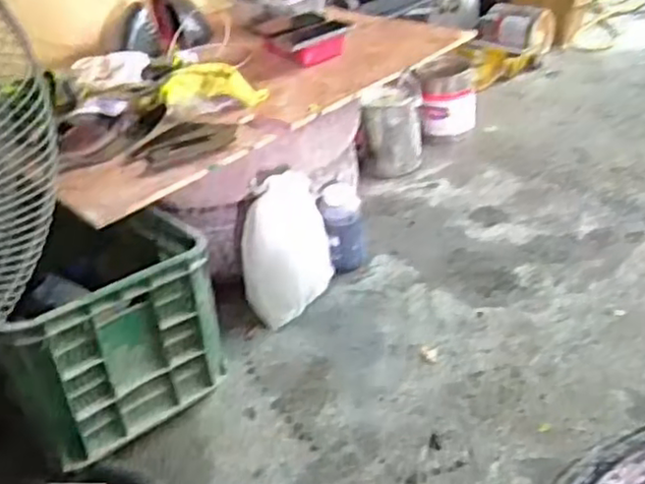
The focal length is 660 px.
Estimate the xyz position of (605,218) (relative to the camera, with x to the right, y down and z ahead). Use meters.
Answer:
(0.669, -0.055, 1.572)

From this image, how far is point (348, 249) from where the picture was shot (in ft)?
4.970

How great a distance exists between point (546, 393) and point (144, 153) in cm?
84.7

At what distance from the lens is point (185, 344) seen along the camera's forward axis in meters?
1.153

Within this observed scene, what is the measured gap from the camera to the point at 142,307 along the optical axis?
42.55 inches

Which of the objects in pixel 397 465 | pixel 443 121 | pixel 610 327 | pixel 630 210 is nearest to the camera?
pixel 397 465

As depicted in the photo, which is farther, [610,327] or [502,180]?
[502,180]

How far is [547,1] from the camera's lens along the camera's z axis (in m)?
2.581

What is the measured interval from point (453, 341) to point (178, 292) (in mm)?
555

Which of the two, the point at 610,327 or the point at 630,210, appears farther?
the point at 630,210

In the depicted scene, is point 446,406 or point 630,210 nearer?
point 446,406

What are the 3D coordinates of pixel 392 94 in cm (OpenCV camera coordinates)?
(20.2, -42.3, 191.0)

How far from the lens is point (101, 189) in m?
1.126

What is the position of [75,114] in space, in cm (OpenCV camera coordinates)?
(-50.2, -25.8, 134.7)

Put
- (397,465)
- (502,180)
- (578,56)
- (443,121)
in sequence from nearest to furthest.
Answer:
(397,465)
(502,180)
(443,121)
(578,56)

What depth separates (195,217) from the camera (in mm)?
1438

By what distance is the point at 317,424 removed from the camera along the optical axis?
1182 millimetres

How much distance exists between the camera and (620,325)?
1.319 m

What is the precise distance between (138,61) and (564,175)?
3.874 ft

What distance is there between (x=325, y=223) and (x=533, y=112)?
3.292 feet

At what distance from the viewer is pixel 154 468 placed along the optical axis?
1.145 meters

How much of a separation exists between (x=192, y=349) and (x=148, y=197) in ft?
0.922

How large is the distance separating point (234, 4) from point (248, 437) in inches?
43.98
